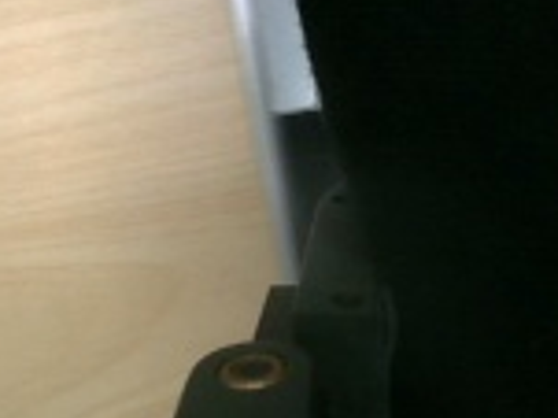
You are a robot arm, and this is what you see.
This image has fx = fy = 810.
depth from camera for the point at (x=508, y=216)
Give it in mm. Leave out the unit.
Answer: 76
Can you tell how far the point at (x=94, y=20) is from the camera, in mm? Leave out the unit.
Answer: 194
Check whether the distance from the camera to the point at (x=234, y=146) is below 300 mm. (yes/no)
Answer: yes
Find the depth of the point at (x=31, y=242). Give it in mm. Leave out the unit.
Answer: 200
What's the as-the-crow-flies distance from the point at (x=508, y=216) to the point at (x=216, y=72), in mm? Leave out the unit.
Answer: 129
